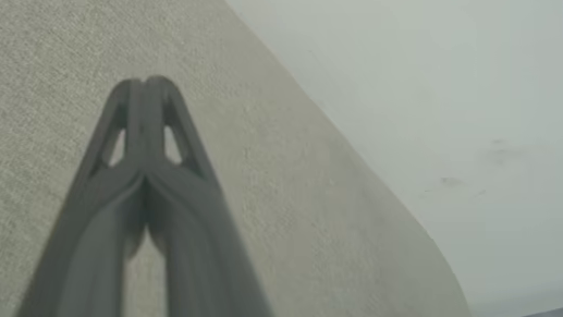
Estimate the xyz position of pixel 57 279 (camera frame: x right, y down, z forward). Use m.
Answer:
(-0.027, 0.015, 0.065)

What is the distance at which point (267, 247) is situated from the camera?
337mm

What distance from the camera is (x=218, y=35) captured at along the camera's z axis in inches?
16.00

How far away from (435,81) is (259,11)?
0.281 m

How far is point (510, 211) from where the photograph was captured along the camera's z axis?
41.73 inches

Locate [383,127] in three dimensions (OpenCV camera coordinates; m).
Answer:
(0.155, -0.051, 0.888)

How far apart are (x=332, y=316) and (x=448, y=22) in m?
0.497

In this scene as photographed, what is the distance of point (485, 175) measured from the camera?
98.5 cm

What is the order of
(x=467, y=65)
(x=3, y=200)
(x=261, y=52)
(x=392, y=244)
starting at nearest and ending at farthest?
1. (x=3, y=200)
2. (x=261, y=52)
3. (x=392, y=244)
4. (x=467, y=65)

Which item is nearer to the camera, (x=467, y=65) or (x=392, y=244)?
(x=392, y=244)

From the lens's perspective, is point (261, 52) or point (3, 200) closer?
point (3, 200)

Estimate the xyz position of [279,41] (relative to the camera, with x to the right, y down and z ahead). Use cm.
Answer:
(-0.2, -16.2, 74.8)

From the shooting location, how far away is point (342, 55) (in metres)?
0.773

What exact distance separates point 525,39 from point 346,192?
42.3 centimetres

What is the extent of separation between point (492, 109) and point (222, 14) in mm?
561

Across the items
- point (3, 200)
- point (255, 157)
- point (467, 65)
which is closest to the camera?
point (3, 200)

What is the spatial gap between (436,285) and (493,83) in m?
0.335

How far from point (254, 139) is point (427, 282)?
1.046 ft

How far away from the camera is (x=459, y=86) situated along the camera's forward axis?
0.831 m

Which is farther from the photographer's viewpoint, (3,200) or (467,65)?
(467,65)

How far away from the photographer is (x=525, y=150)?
0.942 meters

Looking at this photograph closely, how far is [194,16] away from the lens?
1.257 ft

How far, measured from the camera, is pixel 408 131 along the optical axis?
894 mm
